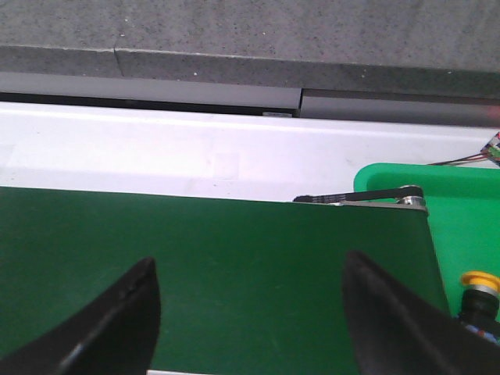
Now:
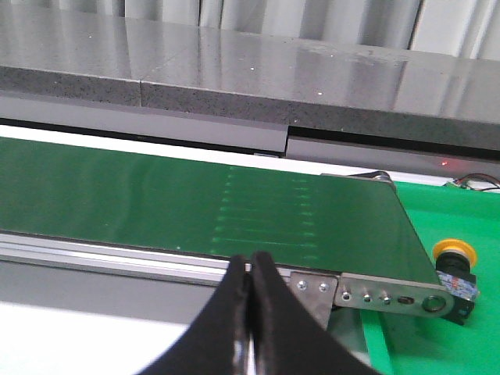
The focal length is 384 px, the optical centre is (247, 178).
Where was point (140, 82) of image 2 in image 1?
[114, 51]
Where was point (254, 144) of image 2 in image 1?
[262, 104]
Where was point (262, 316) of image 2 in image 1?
on the gripper
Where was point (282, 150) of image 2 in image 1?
[296, 107]
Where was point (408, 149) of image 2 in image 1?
[448, 98]
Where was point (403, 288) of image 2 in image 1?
out of view
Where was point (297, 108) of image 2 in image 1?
[313, 69]
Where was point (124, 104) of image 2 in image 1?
[102, 75]
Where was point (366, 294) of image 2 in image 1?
out of view
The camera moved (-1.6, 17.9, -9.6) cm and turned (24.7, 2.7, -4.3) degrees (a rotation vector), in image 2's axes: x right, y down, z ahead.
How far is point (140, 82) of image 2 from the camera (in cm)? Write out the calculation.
Match in image 1: (114, 51)
Lens distortion: small
Corrected for the turn = (114, 51) rotated by (-24.7, -2.7, 4.3) degrees = (104, 210)
Parallax in y = 210 - 82 = 128 px
Pixels from centre = 210 - 178 = 32 px
Depth = (focal length · move down - pixels from centre · move ahead) / parallax = (384 · 17.9 - 32 · (-9.6)) / 128 = (6873.6 - (-307.2)) / 128 = 7180.8 / 128 = 56.1 cm
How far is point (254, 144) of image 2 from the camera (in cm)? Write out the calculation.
Match in image 1: (262, 104)
Lens distortion: small
Corrected for the turn = (262, 104) rotated by (-24.7, -2.7, 4.3) degrees = (243, 273)
Parallax in y = 273 - 144 = 129 px
Pixels from centre = 273 - 178 = 95 px
Depth = (focal length · move down - pixels from centre · move ahead) / parallax = (384 · 17.9 - 95 · (-9.6)) / 129 = (6873.6 - (-912)) / 129 = 7785.6 / 129 = 60.4 cm
